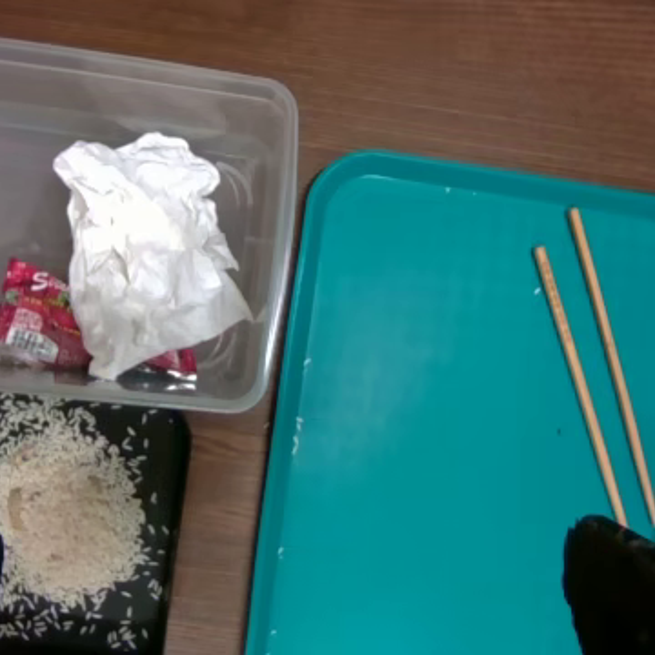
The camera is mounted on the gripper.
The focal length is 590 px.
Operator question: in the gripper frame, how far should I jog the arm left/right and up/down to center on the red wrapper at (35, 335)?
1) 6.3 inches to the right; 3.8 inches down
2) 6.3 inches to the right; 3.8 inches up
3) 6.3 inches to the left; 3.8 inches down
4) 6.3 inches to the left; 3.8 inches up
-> 3)
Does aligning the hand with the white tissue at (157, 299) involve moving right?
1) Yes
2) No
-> 2)
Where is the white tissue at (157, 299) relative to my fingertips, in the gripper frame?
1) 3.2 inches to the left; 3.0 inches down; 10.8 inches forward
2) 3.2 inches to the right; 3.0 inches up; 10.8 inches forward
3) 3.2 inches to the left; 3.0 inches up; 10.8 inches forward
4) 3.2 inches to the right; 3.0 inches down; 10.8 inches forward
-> 1)
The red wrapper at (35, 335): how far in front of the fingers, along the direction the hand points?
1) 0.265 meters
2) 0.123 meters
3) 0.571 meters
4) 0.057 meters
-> 1)
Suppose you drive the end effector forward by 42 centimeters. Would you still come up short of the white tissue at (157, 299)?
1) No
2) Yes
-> 1)
